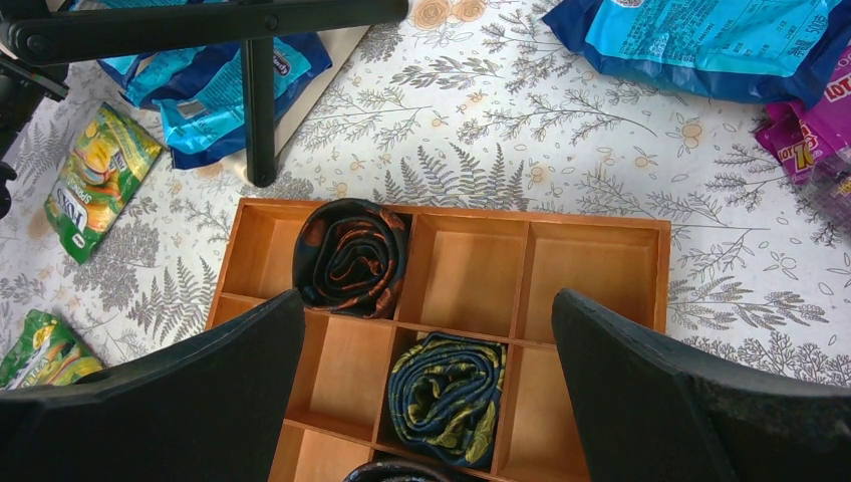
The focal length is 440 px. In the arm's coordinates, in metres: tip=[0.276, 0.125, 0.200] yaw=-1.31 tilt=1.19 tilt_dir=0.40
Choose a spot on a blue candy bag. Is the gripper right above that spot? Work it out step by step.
Blue candy bag: at (749, 52)
Going straight down, the gripper lands at: (505, 335)
Offset right in the image ≈ 0.167 m
Offset up in the image ≈ 0.172 m
Image right, in the arm's axes = (cos(yaw), sin(yaw)) = (cos(-1.31), sin(-1.31)) = (0.258, -0.966)
Image up, in the arm's axes = (-sin(yaw), cos(yaw)) = (0.966, 0.258)
Move = offset right × image right + offset up × image up = 0.167 × (0.258, -0.966) + 0.172 × (0.966, 0.258) = (0.209, -0.117) m
Target = tip + move = (0.276, 0.125) + (0.209, -0.117) = (0.485, 0.008) m
Length of the move = √(0.209² + (-0.117)²) = 0.240 m
Lined up (within 0.02 m)? 0.240 ≥ 0.02, so no
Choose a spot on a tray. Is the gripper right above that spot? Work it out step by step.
Tray: at (474, 296)
Going straight down, the gripper lands at: (505, 335)
Offset right in the image ≈ -0.031 m
Offset up in the image ≈ 0.035 m
Image right, in the arm's axes = (cos(yaw), sin(yaw)) = (cos(-1.31), sin(-1.31)) = (0.258, -0.966)
Image up, in the arm's axes = (-sin(yaw), cos(yaw)) = (0.966, 0.258)
Move = offset right × image right + offset up × image up = -0.031 × (0.258, -0.966) + 0.035 × (0.966, 0.258) = (0.026, 0.039) m
Target = tip + move = (0.276, 0.125) + (0.026, 0.039) = (0.302, 0.164) m
Length of the move = √(0.026² + 0.039²) = 0.047 m
Lined up (within 0.02 m)? 0.047 ≥ 0.02, so no
